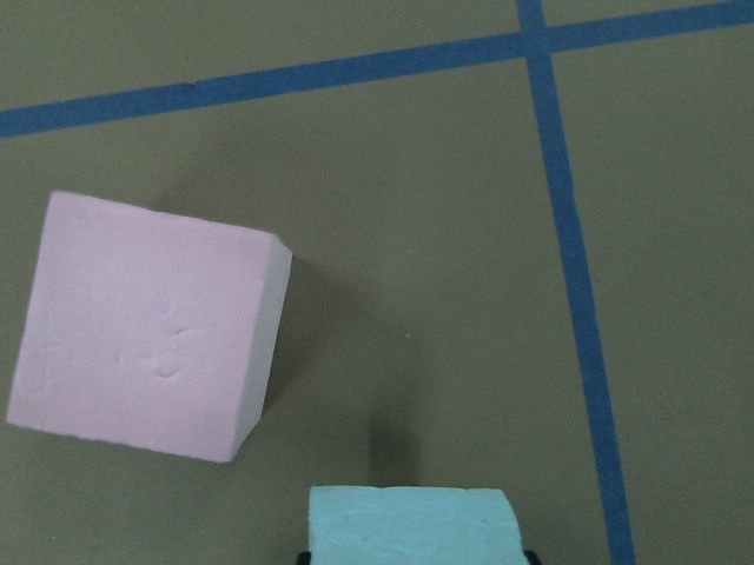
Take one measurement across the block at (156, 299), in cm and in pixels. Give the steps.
True span ≈ 6.2 cm
Edges: (127, 444), (173, 215)
Span in pixels = sqrt((173 - 127)^2 + (444 - 215)^2) = 234 px
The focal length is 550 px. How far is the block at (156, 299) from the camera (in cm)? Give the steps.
Depth = focal length * true span / span in pixels = 550 * 6.2 / 234 = 14.6 cm
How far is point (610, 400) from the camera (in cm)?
21.3
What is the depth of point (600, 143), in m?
0.21
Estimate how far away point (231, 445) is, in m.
0.15
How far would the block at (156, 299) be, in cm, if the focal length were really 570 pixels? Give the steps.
Depth = focal length * true span / span in pixels = 570 * 6.2 / 234 = 15.1 cm
